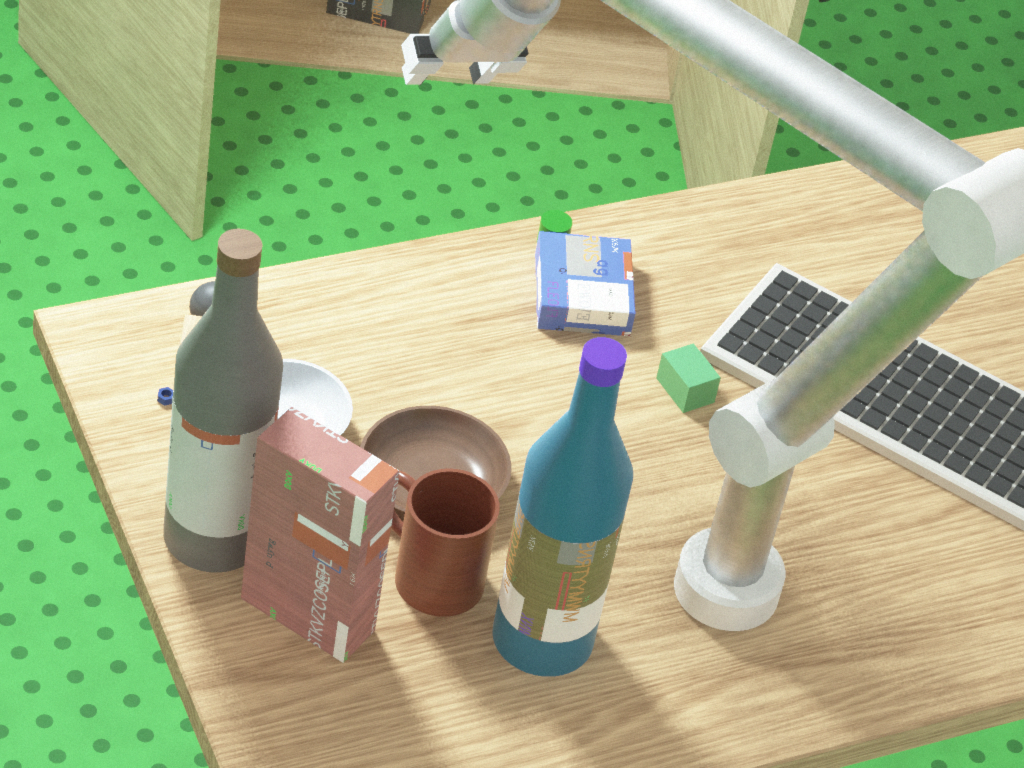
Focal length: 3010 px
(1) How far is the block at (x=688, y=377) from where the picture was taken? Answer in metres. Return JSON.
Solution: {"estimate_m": 2.39}
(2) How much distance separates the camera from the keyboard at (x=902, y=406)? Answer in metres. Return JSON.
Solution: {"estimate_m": 2.42}
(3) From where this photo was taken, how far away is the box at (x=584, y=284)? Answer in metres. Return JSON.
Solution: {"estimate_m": 2.45}
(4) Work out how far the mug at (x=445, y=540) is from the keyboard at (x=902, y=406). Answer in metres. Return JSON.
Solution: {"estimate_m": 0.45}
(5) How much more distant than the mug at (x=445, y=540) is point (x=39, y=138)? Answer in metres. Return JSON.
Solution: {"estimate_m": 1.43}
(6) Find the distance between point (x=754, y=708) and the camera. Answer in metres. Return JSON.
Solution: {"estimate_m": 2.21}
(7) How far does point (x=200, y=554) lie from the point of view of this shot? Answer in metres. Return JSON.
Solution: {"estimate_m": 2.22}
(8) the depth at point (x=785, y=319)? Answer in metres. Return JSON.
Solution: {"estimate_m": 2.47}
